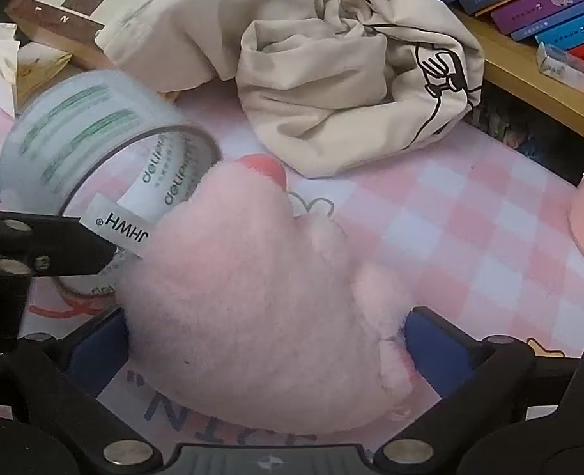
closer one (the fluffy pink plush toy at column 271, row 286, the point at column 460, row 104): The fluffy pink plush toy at column 271, row 286.
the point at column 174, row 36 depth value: 22.1 cm.
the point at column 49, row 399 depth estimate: 6.7 cm.
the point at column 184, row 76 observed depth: 25.2 cm.
